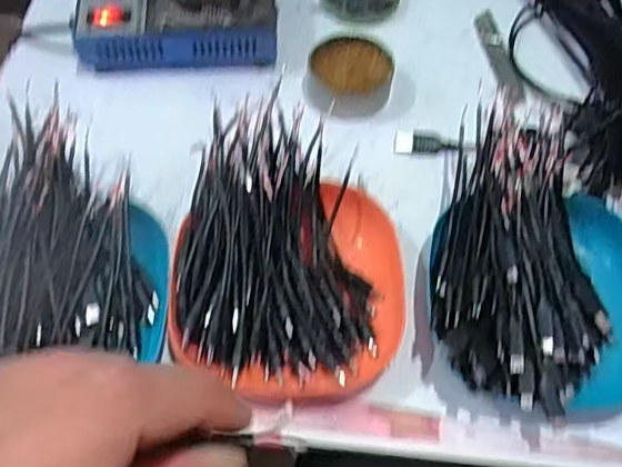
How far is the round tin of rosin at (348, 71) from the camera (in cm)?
48.2
